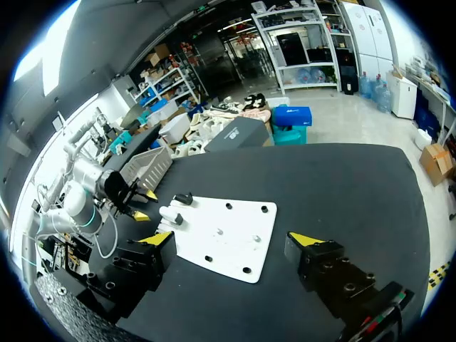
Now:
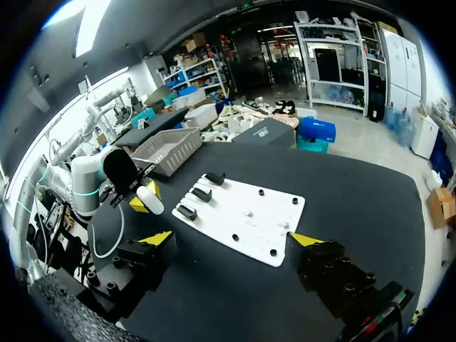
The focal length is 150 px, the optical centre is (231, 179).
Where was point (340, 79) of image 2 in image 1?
[308, 60]
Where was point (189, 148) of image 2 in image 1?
[160, 169]
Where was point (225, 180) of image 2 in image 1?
[194, 198]
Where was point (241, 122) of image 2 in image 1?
[211, 127]
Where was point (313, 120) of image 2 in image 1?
[286, 108]
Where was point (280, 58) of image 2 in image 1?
[245, 53]
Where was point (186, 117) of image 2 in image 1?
[160, 133]
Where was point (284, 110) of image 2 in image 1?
[254, 104]
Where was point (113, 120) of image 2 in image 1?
[93, 151]
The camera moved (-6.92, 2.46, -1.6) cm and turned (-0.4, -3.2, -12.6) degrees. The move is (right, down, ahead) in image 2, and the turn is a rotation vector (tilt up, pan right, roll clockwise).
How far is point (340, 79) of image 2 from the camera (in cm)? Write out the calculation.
Match in image 1: (308, 60)
Lens distortion: too large to triangulate
Estimated depth ≈ 165.9 cm
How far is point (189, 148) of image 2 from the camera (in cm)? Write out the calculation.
Match in image 1: (160, 169)
Lens distortion: too large to triangulate
Estimated depth ≈ 58.3 cm
